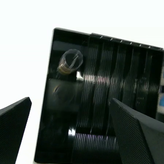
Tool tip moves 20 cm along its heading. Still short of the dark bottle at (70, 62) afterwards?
no
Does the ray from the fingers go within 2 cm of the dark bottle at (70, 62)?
no
